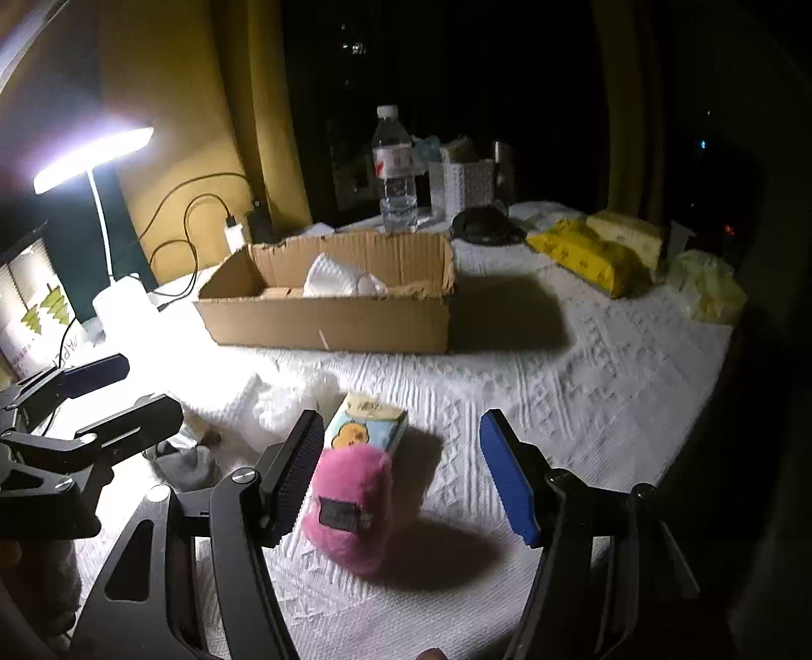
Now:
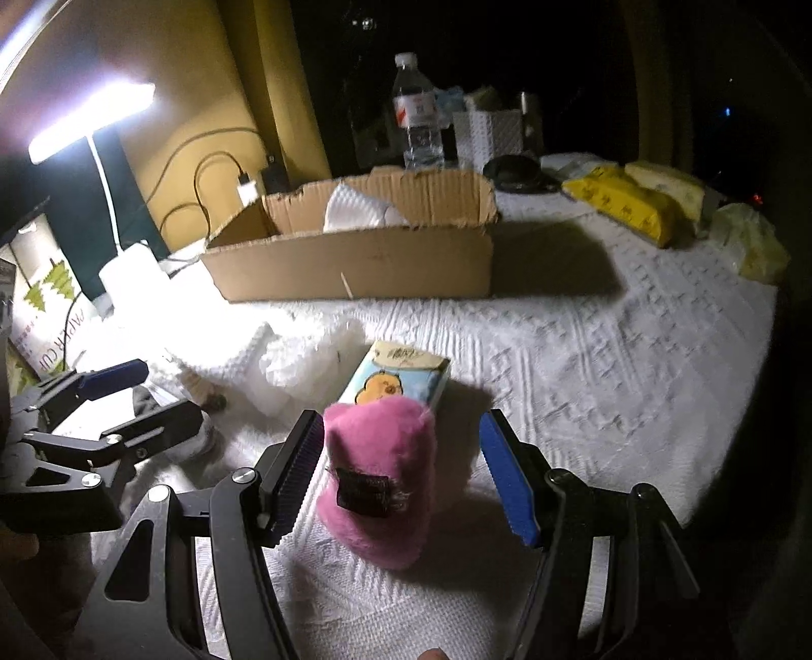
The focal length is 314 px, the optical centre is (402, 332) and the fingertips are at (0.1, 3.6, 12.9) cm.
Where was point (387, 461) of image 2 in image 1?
[356, 492]
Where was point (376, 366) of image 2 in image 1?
[348, 417]
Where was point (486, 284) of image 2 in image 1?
[444, 342]
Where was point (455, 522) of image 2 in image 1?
[410, 539]
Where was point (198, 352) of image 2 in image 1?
[197, 393]
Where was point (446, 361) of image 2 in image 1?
[405, 413]
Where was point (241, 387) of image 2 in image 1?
[237, 429]
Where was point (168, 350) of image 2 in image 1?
[171, 392]
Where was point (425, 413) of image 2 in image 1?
[384, 458]
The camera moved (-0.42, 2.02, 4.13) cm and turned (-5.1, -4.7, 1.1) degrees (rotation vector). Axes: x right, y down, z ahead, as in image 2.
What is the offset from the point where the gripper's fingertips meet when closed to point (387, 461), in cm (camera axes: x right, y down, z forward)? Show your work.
In image 1: (356, 492)
Lens distortion: too large to triangulate
Estimated depth ≈ 10.0 cm
Right of the camera ≈ -0.5 cm
Down from the camera ≈ 4.4 cm
From the fingertips = (right, down, depth) − fingertips = (-0.5, 4.4, 10.0) − (0.1, 3.6, 12.9) = (-0.6, 0.8, -2.9) cm
Between the fingers? maybe
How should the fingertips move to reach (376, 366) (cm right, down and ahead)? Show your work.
In image 1: (348, 417)
Lens distortion: too large to triangulate
Estimated depth ≈ 16.4 cm
Right of the camera = (x − centre x) × depth / focal length = (376 − 402) × 16.4 / 314 = -1.4 cm
Down from the camera = (y − centre y) × depth / focal length = (366 − 332) × 16.4 / 314 = 1.8 cm
From the fingertips = (right, down, depth) − fingertips = (-1.4, 1.8, 16.4) − (0.1, 3.6, 12.9) = (-1.5, -1.8, 3.5) cm
Between the fingers? no
